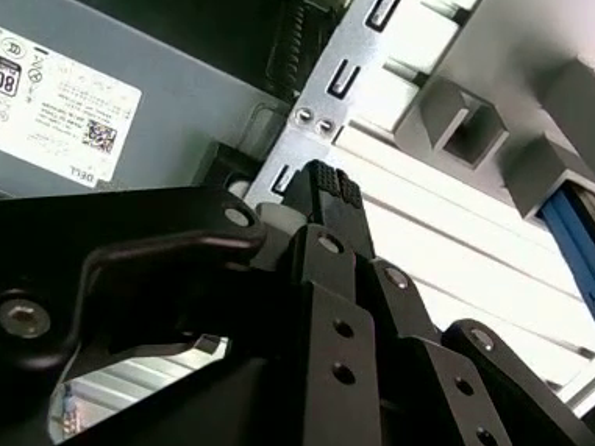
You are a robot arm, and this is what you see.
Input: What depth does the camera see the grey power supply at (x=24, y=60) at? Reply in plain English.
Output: Maybe 196 mm.
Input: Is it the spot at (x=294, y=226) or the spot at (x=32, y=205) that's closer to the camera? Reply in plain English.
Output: Should be the spot at (x=32, y=205).
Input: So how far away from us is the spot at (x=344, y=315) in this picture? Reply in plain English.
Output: That's 99 mm.
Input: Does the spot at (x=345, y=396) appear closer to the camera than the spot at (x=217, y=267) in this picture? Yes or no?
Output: yes
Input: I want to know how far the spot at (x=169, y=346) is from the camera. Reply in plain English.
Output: 105 mm, roughly.
